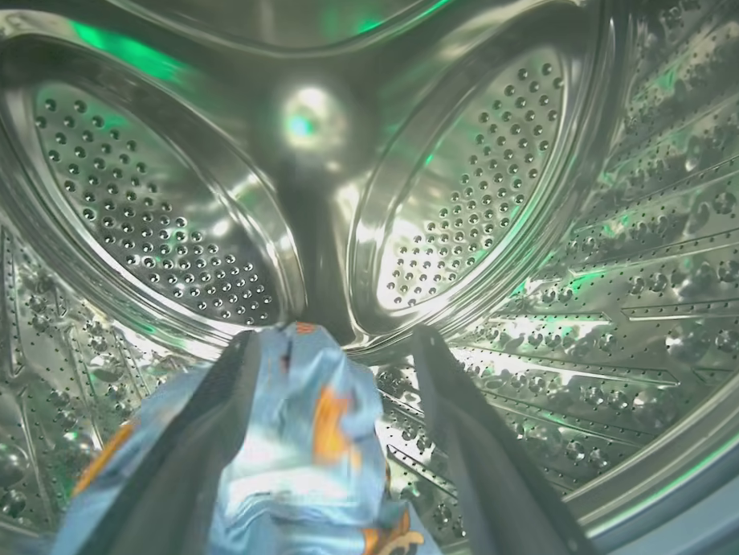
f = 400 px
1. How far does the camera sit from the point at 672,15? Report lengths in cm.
27 cm.
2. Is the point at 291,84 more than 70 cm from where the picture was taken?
No.
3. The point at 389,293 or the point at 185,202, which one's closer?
The point at 185,202.
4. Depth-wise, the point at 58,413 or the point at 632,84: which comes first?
The point at 58,413.
